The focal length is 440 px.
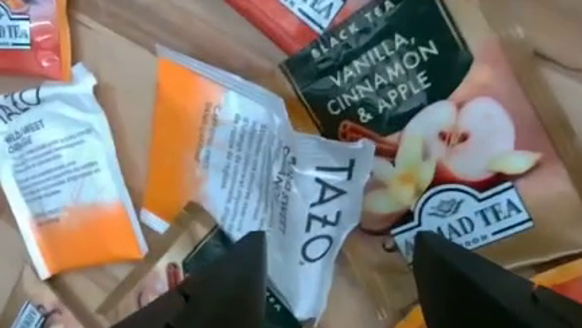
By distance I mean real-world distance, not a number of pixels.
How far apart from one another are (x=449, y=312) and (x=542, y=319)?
24mm

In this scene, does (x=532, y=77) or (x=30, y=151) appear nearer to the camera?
(x=532, y=77)

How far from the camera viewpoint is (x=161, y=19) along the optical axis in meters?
0.144

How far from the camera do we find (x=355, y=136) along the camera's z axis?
12.3 cm

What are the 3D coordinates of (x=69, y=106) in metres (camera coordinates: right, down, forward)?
(-0.084, -0.022, 0.168)

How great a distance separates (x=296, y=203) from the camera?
134mm

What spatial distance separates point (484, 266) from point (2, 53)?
0.619ft

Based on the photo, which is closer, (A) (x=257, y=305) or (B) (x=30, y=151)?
(A) (x=257, y=305)

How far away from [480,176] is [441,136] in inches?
0.57

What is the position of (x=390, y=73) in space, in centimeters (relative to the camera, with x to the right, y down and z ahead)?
(2.6, -2.4, 11.6)

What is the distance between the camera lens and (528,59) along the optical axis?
0.103 metres

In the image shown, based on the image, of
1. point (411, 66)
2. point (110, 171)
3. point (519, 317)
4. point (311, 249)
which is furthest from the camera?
point (110, 171)

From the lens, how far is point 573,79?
0.327 feet

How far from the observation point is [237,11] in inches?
5.22

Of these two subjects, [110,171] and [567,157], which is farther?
[110,171]

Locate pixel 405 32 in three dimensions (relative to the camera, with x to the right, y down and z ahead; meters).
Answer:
(0.029, -0.034, 0.113)

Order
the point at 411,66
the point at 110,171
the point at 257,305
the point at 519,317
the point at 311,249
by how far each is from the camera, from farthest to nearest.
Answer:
the point at 110,171
the point at 311,249
the point at 411,66
the point at 257,305
the point at 519,317

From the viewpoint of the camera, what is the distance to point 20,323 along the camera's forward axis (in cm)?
21.4

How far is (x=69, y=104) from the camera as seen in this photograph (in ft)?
0.549

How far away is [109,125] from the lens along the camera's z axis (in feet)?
0.535

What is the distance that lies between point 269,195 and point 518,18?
8.3 cm

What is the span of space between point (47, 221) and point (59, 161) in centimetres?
2.9

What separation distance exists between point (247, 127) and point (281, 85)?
1.8 centimetres
